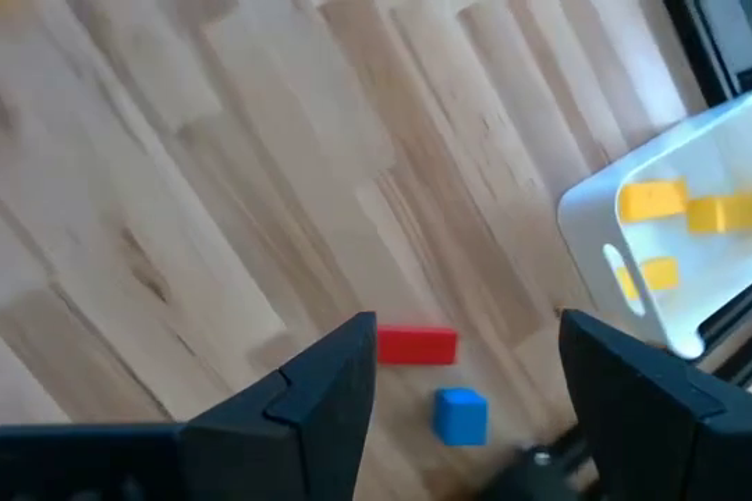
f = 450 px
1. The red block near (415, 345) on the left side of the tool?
yes
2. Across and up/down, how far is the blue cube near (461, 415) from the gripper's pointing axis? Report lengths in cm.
1.2 cm right, 16.4 cm down
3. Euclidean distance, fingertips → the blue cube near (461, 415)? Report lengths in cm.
23.1 cm
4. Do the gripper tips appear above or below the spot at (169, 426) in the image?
above
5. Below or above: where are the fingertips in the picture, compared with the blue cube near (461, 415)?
above
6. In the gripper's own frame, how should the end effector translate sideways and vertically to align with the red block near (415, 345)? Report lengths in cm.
2.0 cm left, 12.0 cm down
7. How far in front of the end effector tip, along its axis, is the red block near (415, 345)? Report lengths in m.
0.183 m
